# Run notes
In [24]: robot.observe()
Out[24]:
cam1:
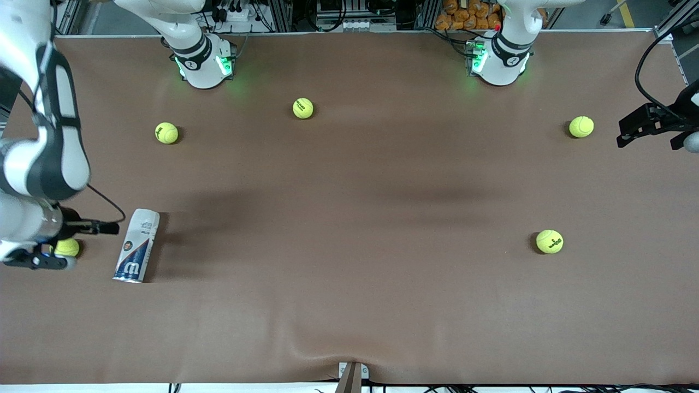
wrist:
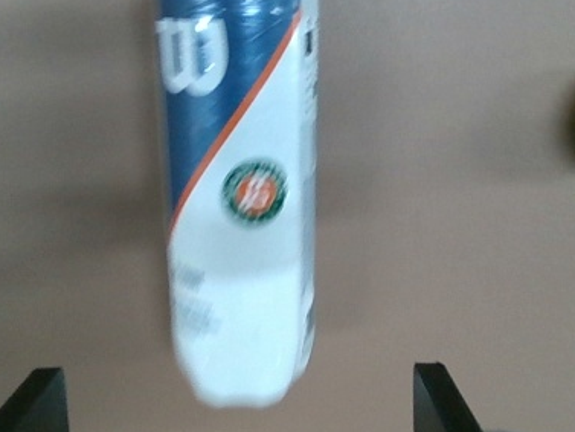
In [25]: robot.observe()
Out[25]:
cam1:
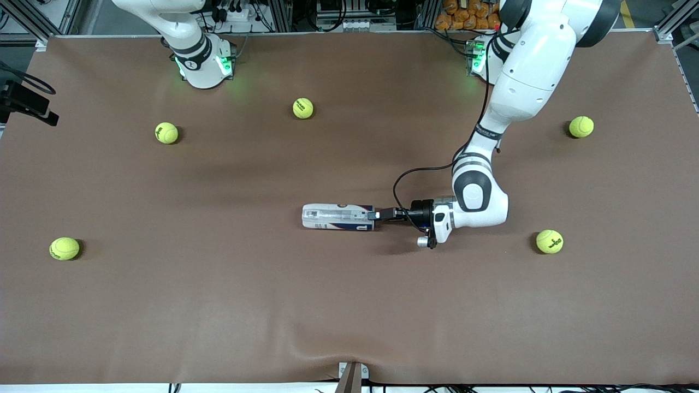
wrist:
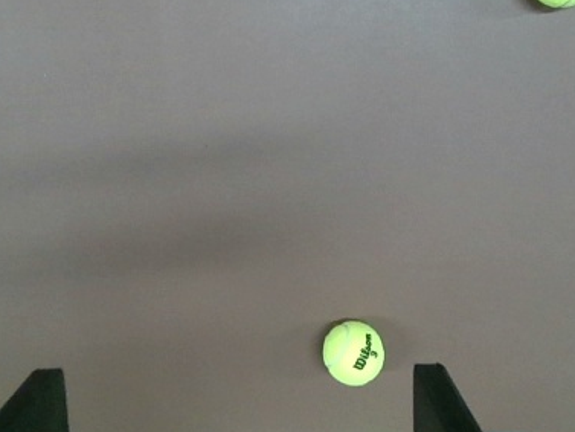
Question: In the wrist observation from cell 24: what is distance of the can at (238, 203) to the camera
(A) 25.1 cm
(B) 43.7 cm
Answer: A

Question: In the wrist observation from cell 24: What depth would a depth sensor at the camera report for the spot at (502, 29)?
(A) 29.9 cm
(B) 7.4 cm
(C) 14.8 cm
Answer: A

